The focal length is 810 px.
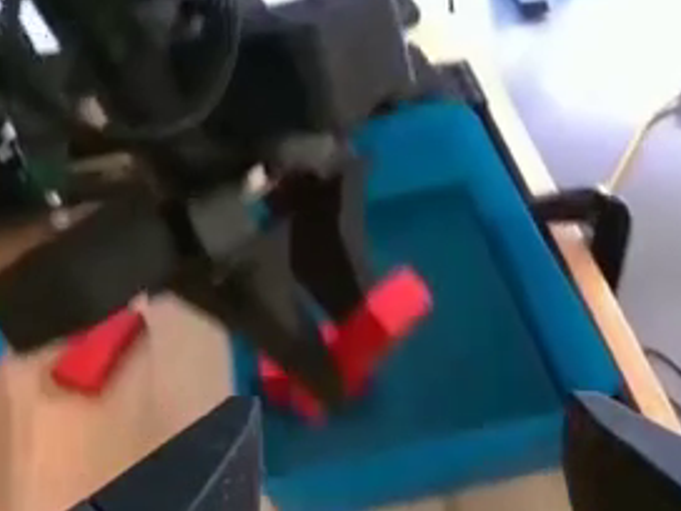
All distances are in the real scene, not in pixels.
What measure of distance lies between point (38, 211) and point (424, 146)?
28.8cm

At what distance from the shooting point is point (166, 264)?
0.26m

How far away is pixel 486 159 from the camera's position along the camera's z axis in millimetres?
546

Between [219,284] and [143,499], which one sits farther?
[219,284]

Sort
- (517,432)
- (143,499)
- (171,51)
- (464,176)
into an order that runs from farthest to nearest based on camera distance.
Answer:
(464,176), (517,432), (171,51), (143,499)

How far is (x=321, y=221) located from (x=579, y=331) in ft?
0.62

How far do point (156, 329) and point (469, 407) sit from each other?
20.6 centimetres

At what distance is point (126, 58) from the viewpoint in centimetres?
27.2

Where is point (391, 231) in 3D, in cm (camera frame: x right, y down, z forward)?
(3.6, -1.6, 57.4)

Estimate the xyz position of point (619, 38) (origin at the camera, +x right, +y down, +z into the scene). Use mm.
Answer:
(811, -627, 2380)

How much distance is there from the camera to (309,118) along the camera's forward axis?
0.27 meters

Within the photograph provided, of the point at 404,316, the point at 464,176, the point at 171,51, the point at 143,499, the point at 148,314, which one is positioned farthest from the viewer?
the point at 464,176

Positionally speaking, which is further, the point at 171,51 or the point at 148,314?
the point at 148,314

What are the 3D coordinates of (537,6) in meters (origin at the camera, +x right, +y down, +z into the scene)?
(0.599, -0.757, 2.504)

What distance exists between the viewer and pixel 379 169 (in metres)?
0.59

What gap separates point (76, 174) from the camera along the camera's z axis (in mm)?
617

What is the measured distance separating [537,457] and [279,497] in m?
0.13

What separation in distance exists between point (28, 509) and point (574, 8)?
243.3 centimetres

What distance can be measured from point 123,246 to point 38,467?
259mm

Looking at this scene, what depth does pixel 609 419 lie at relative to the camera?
93mm

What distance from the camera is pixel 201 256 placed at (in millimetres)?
258

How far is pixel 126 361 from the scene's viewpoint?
0.51 metres
